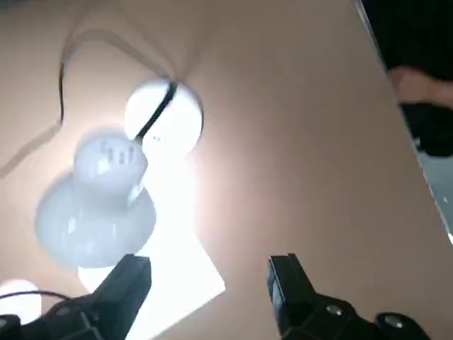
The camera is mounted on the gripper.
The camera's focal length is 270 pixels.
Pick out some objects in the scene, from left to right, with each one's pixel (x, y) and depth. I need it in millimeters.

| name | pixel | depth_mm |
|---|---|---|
| white round object | [28, 308] | 479 |
| white round object | [178, 130] | 518 |

